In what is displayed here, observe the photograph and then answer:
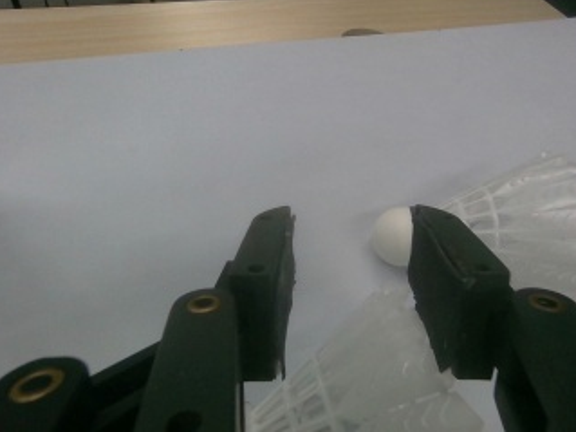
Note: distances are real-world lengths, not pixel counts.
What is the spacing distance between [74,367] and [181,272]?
0.103 m

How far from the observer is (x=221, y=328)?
2.59 inches

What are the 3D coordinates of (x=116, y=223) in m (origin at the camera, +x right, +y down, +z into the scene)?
(-0.074, 0.003, 0.174)

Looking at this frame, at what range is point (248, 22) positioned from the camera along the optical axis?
32.4 centimetres

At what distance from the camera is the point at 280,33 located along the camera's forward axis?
31.7cm

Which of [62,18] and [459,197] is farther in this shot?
[62,18]

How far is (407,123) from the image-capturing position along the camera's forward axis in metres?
0.234

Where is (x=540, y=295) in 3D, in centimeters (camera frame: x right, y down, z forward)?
(4.5, 1.4, 6.7)

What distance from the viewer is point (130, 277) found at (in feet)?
0.524

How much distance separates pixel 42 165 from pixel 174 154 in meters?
0.059

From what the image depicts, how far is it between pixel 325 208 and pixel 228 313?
0.125 m

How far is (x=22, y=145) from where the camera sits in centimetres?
19.5

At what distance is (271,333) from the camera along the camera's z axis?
8.0cm

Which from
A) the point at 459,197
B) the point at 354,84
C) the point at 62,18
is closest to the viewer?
the point at 459,197

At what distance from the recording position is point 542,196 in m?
0.141

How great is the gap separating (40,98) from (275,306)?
0.672 ft

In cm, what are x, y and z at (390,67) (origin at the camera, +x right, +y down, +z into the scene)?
(7.3, -10.4, 27.0)

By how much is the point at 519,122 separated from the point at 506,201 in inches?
5.28

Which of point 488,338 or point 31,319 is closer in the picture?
point 488,338

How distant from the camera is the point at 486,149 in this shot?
0.746 feet

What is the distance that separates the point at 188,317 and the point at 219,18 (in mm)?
315

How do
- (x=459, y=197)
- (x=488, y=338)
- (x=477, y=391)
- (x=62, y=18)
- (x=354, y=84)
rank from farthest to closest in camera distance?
(x=62, y=18) > (x=354, y=84) > (x=459, y=197) > (x=477, y=391) > (x=488, y=338)
